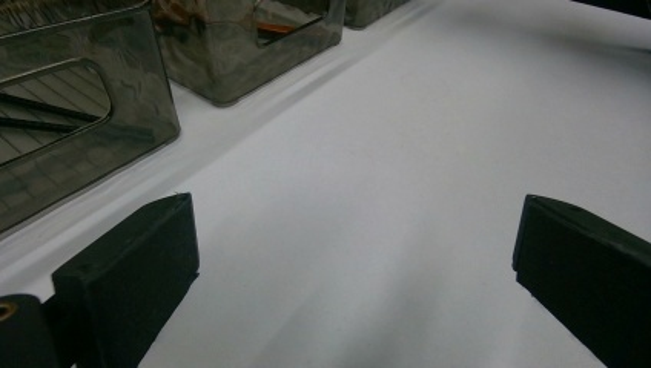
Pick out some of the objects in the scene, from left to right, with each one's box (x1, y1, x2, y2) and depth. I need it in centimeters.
1. clear plastic bin: [0, 0, 180, 233]; 22.0 cm
2. clear plastic bin: [152, 0, 345, 106]; 20.1 cm

